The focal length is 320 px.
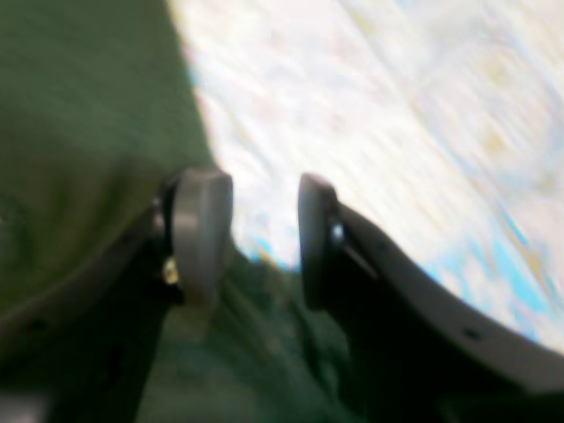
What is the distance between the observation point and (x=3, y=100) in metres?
0.187

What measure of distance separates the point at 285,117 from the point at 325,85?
34 millimetres

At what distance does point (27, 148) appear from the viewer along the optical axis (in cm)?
18.9

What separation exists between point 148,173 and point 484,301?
237mm

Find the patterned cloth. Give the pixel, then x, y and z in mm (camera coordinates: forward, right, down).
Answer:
[405, 117], at (222, 81, -63)

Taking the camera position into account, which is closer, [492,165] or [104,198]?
[104,198]

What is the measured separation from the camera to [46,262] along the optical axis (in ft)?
0.618

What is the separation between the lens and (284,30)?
0.210 metres

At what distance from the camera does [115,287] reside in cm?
6.5

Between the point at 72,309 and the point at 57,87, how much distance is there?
0.641ft

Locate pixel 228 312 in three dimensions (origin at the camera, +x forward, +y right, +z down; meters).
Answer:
(0.204, -0.035, 0.065)

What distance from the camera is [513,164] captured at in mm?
231

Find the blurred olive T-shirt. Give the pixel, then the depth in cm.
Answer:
(70, 117), 19.3 cm

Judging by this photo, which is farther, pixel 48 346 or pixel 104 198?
pixel 104 198

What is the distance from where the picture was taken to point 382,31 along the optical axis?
0.220 meters

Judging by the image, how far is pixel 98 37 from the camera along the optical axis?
19.5 cm

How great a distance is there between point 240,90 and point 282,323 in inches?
5.99

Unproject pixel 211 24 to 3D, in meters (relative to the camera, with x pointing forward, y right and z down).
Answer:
(0.204, -0.046, -0.121)
